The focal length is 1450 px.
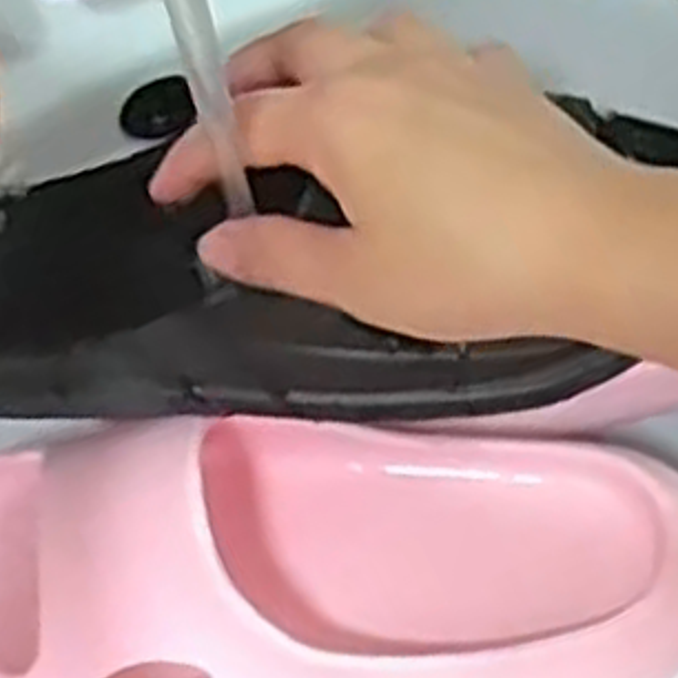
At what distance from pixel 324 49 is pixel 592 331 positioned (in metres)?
0.110

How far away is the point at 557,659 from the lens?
16.82 inches

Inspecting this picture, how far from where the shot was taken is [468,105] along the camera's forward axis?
0.334 m

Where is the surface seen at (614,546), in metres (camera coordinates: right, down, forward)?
(0.082, 0.062, 0.427)

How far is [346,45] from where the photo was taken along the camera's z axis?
37.7cm

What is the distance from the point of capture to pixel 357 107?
0.340 m

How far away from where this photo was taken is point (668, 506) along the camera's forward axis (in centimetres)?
43.4

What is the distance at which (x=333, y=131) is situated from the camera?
343 mm

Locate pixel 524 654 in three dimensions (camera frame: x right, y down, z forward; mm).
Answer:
(55, 95, 429)

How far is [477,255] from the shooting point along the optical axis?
32.7 cm

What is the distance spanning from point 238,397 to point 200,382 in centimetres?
1.2

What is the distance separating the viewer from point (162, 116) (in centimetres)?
50.1

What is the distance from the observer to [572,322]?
0.320 meters

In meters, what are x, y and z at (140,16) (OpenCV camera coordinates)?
(-0.066, -0.108, 0.493)
